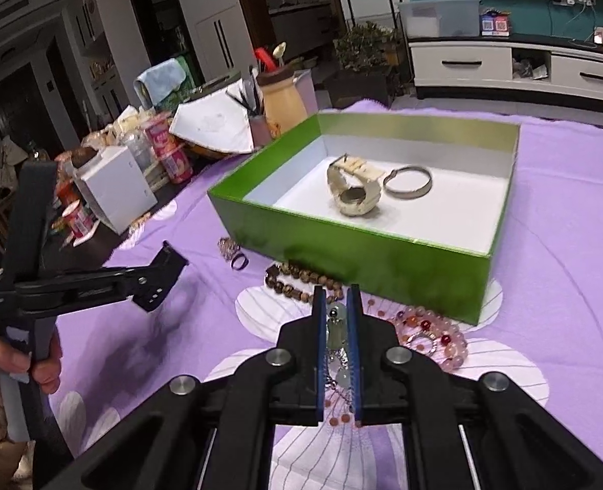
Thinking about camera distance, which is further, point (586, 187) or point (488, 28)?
point (488, 28)

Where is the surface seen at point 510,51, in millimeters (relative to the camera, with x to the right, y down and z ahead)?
(1100, -1021, 1167)

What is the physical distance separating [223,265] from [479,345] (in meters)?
0.264

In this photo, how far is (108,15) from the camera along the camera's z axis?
94.03 inches

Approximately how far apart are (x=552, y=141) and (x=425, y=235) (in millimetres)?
282

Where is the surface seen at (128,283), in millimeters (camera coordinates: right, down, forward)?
(-132, 31, 212)

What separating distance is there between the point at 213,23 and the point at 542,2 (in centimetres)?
270.5

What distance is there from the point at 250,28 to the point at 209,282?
2.693m

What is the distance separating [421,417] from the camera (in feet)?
0.173

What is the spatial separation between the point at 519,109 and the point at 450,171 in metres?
1.528

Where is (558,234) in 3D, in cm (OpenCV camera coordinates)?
(24.2, -0.4, 22.5)

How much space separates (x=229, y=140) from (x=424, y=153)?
0.329m

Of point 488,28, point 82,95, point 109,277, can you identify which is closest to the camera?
point 109,277

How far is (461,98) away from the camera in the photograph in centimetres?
154.7

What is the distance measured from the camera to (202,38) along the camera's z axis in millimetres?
2508

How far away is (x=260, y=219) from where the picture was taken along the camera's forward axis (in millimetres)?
282

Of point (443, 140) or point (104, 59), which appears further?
point (104, 59)

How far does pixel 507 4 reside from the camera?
1160 millimetres

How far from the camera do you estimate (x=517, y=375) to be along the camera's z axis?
0.161 metres

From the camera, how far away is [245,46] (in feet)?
7.780

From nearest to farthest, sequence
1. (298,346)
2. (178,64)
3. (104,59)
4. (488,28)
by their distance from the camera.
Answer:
(298,346)
(178,64)
(488,28)
(104,59)

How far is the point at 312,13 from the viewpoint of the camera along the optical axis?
2.963m
